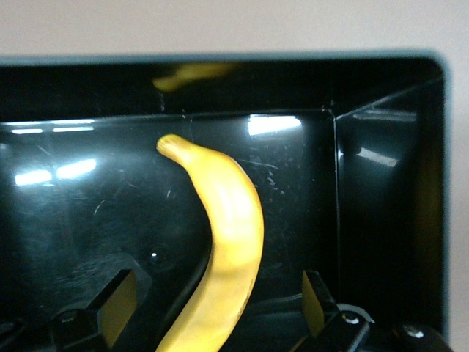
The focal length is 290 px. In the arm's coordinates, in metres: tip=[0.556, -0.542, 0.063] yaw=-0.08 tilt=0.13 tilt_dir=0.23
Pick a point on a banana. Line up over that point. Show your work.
Banana: pixel (209, 317)
Going straight down, the gripper lands at: (216, 271)
Offset right in the image: about -0.005 m
Offset up in the image: about -0.032 m
Image right, in the arm's axes = (cos(yaw), sin(yaw)) = (cos(-0.08), sin(-0.08)) = (0.997, -0.080)
Image up, in the arm's axes = (-sin(yaw), cos(yaw)) = (0.080, 0.997)
Move = offset right * image right + offset up * image up = -0.005 * (0.997, -0.080) + (-0.032) * (0.080, 0.997) = (-0.008, -0.032) m
Target = tip + move = (0.556, -0.542) + (-0.008, -0.032) = (0.548, -0.574) m
Length of the move = sqrt((-0.008)^2 + (-0.032)^2) = 0.033 m
Lined up to begin with (within 0.02 m)? 0.033 >= 0.02, so no
